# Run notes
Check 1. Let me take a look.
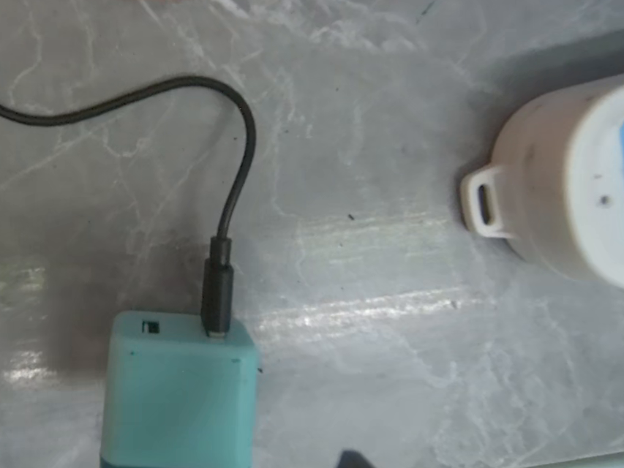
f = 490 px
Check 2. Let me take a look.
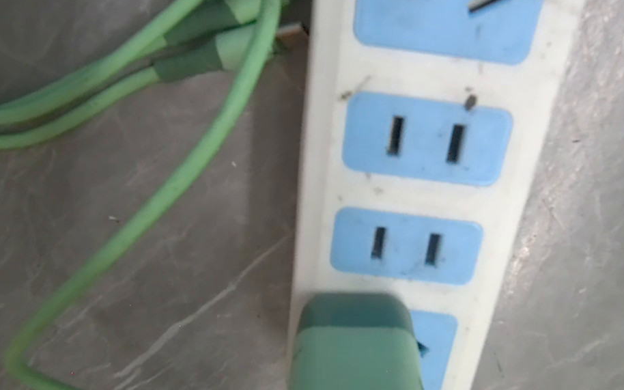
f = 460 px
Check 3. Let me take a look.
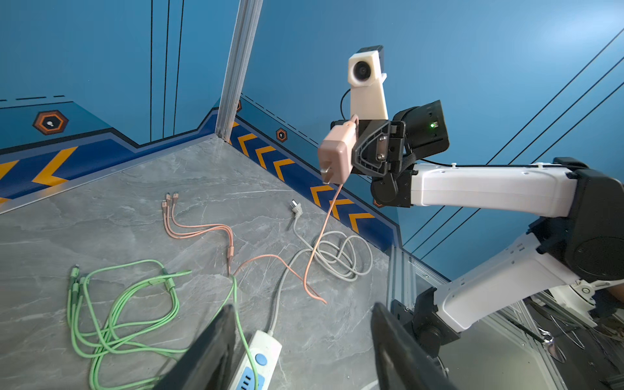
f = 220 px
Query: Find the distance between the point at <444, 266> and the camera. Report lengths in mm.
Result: From where the picture was taken, the point at <444, 266> is about 731 mm away.
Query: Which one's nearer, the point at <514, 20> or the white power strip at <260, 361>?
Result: Of the point at <514, 20> and the white power strip at <260, 361>, the one in front from the camera's view is the white power strip at <260, 361>.
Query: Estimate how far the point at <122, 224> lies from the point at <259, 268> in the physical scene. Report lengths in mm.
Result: The distance of the point at <259, 268> from the point at <122, 224> is about 281 mm.
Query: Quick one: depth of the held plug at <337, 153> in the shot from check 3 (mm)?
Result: Measured from the camera, the held plug at <337, 153> in the shot from check 3 is 204 mm away.
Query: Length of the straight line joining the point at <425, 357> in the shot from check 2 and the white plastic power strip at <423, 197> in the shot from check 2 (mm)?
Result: The Euclidean distance from the point at <425, 357> in the shot from check 2 to the white plastic power strip at <423, 197> in the shot from check 2 measures 37 mm.
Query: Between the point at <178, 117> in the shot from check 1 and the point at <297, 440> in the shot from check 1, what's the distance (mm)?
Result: The distance of the point at <178, 117> in the shot from check 1 from the point at <297, 440> in the shot from check 1 is about 104 mm.
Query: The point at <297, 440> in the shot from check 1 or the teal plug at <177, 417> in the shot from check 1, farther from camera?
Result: Of the pair the point at <297, 440> in the shot from check 1 and the teal plug at <177, 417> in the shot from check 1, the one farther out is the point at <297, 440> in the shot from check 1.
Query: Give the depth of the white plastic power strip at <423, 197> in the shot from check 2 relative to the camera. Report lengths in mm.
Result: From the lens, the white plastic power strip at <423, 197> in the shot from check 2 is about 92 mm away.
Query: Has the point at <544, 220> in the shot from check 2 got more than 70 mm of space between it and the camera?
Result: Yes
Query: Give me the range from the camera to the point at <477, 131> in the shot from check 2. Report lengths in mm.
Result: From the lens, the point at <477, 131> in the shot from check 2 is about 87 mm away.
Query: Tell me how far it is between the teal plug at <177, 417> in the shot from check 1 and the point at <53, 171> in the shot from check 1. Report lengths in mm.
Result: The vector from the teal plug at <177, 417> in the shot from check 1 to the point at <53, 171> in the shot from check 1 has a length of 75 mm.
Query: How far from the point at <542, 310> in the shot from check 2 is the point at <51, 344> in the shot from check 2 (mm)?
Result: The estimated distance from the point at <542, 310> in the shot from check 2 to the point at <51, 344> in the shot from check 2 is 164 mm.
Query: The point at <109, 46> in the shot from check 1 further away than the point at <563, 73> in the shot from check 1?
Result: No
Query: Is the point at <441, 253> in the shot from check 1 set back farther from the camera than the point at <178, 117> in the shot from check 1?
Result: Yes
